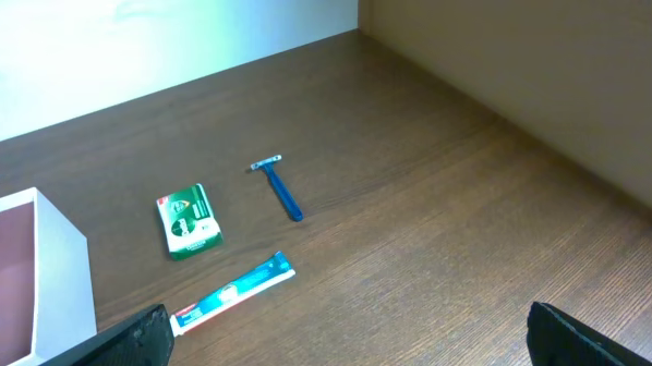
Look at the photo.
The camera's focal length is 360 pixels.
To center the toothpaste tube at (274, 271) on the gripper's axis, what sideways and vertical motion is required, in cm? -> Left by 7.3 cm; down by 16.4 cm
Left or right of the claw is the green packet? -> Left
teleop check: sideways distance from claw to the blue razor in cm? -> Left by 11.0 cm
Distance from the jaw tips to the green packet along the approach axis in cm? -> Roughly 27.7 cm
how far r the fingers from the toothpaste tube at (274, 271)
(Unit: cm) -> Roughly 30.1 cm
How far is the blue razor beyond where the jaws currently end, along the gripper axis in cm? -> Roughly 40.0 cm
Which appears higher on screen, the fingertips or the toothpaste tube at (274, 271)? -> The toothpaste tube at (274, 271)
